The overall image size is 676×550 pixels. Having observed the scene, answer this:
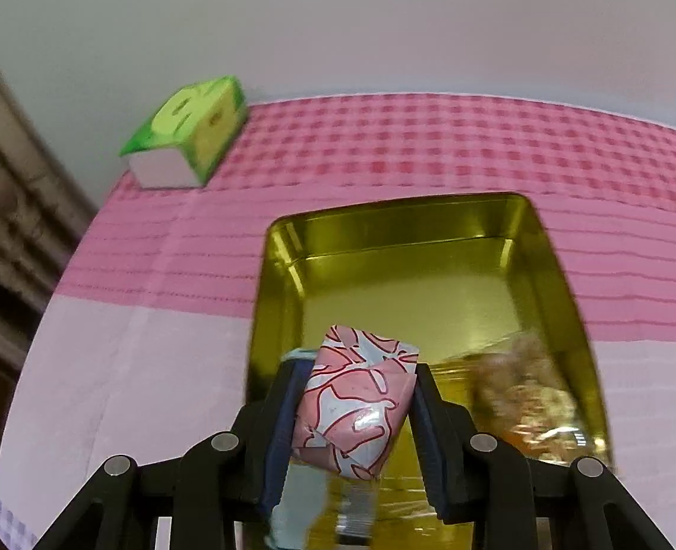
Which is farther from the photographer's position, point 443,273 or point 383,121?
point 383,121

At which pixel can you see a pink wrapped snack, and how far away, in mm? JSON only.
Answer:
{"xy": [354, 410], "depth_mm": 99}

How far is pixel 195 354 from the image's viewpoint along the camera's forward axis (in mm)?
247

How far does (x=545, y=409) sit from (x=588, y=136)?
32.0cm

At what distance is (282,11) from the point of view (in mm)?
324

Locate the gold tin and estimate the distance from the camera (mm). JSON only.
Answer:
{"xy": [410, 255], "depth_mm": 256}

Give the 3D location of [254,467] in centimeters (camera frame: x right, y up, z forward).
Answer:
(-1.9, -4.2, 7.1)

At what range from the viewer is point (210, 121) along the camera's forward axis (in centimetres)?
34.4

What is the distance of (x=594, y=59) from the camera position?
0.279m

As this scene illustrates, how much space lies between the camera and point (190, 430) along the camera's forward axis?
0.215 metres

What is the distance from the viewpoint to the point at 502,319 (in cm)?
21.8

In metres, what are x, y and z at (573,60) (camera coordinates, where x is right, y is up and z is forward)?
(0.260, 0.240, 0.292)

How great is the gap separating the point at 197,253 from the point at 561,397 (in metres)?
0.288

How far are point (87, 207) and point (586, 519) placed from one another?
37.06 inches

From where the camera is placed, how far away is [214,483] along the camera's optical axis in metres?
0.062

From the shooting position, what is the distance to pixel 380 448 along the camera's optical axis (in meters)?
0.094

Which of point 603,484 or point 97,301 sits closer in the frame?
point 603,484

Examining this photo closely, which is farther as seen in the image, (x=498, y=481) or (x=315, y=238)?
(x=315, y=238)

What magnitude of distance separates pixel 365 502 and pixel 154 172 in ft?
1.196
